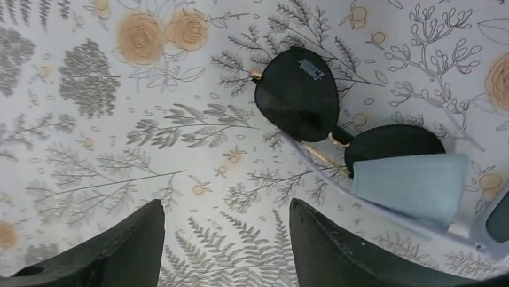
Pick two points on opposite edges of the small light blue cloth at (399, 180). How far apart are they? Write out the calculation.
Actual size ≈ 6.5 cm
Endpoints: (354, 171), (461, 193)
Apparent size = √((461 − 354)² + (193 − 171)²) = 109 px
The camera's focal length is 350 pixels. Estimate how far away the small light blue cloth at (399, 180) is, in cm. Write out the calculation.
Distance from the camera = focal length × actual size ÷ apparent size = 350 × 6.5 ÷ 109 = 20.9 cm
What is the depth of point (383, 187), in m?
0.219
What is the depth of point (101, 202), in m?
0.314
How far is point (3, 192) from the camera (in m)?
0.342
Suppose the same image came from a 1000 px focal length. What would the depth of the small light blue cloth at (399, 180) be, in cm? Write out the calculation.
Distance from the camera = focal length × actual size ÷ apparent size = 1000 × 6.5 ÷ 109 = 59.6 cm
